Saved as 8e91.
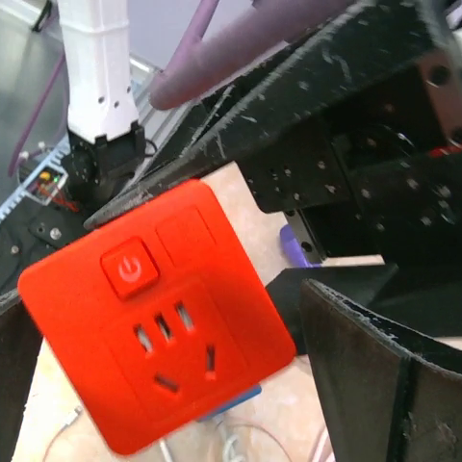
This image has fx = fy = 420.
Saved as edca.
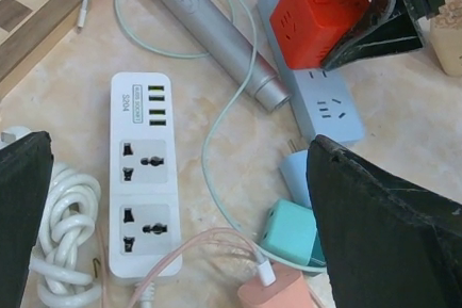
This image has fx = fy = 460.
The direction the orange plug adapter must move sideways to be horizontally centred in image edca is left.
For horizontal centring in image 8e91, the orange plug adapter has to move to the right.
